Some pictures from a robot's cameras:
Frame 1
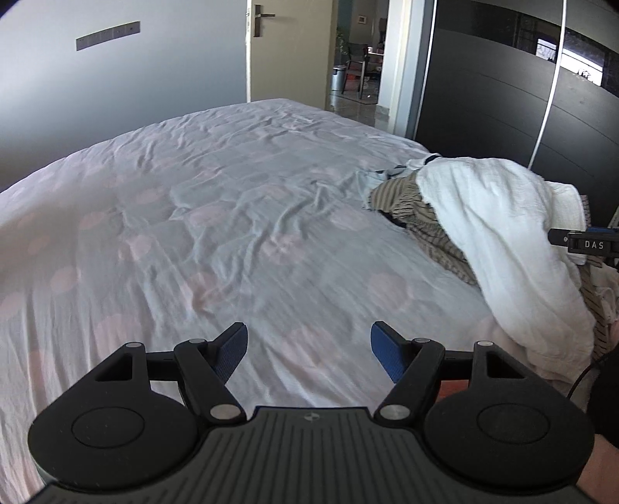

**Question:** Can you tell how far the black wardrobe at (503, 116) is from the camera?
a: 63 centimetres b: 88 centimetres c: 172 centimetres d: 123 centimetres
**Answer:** d

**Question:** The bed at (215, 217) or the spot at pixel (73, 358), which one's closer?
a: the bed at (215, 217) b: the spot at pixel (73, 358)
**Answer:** b

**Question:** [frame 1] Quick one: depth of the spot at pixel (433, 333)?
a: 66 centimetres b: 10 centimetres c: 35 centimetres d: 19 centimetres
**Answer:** c

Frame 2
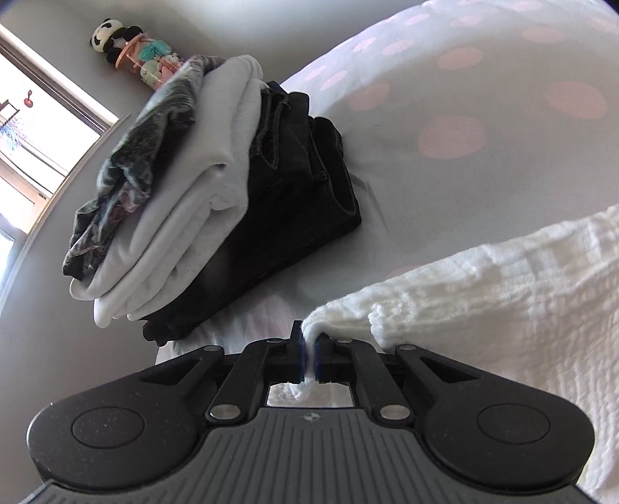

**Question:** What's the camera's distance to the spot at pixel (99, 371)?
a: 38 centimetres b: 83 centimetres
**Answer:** b

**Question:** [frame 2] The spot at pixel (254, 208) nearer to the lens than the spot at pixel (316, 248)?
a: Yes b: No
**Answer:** a

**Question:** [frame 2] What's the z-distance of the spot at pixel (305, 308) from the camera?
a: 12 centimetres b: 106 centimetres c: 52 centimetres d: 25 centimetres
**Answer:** d

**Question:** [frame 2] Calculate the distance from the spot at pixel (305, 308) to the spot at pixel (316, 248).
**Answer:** 6 centimetres

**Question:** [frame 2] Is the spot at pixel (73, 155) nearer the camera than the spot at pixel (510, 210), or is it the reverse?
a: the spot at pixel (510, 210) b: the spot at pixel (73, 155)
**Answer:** a

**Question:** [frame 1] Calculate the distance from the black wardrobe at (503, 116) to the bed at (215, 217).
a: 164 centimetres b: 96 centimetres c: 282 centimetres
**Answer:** a

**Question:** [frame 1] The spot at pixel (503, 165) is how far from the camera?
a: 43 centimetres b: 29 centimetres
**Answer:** a

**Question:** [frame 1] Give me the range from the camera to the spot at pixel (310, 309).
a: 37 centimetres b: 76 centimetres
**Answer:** a

